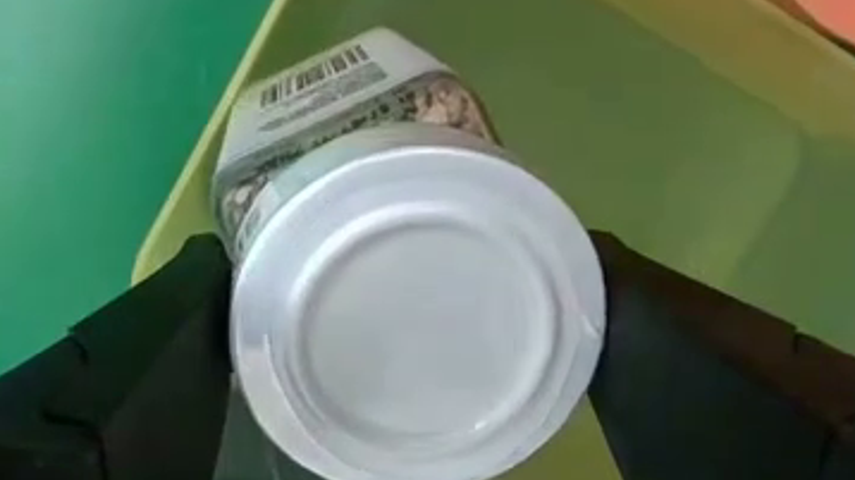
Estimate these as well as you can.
(1) Check whether the white-lidded jar at pixel x=414, y=302 sits less than 0.3 inches away from the jaw tips. Answer in JSON.
Solution: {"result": false}
(2) Check whether the yellow tray at pixel x=681, y=111 sits less than 9 inches away from the jaw tips. Answer in JSON.
Solution: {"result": true}
